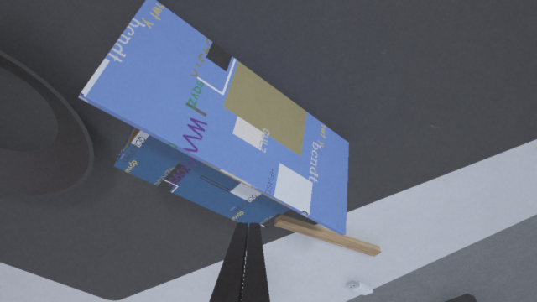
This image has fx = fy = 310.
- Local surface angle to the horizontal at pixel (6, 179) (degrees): 38
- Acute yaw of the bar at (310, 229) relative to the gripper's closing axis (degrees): 30
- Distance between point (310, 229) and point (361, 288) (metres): 0.167
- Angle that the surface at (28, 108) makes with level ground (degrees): 0
